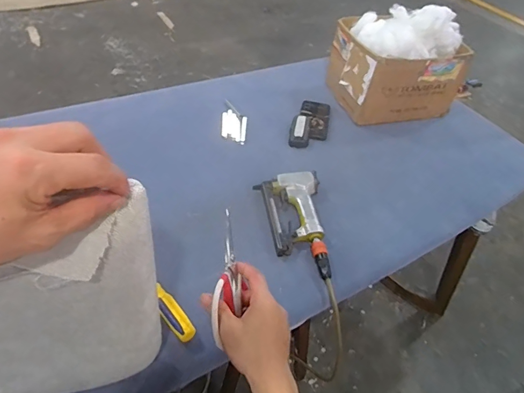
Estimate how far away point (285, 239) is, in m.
0.787
